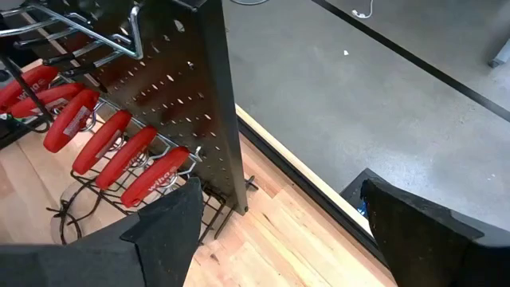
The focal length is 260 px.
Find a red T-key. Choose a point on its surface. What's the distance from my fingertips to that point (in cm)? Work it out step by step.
Where the fingertips would meet: at (284, 188), depth ≈ 10.9 cm
Red T-key: at (101, 140), depth ≈ 25.2 cm
Ahead = object depth - fingertip depth = 25.2 - 10.9 = 14.3 cm
Right of the fingertips ≈ -16.7 cm
Down from the fingertips ≈ -2.2 cm
Distance = √(ahead² + right² + down²) = √(14.3² + (-16.7)² + (-2.2)²) = 22.1 cm
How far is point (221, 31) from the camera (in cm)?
11.6
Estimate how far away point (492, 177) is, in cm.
134.9
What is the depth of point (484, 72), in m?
1.648
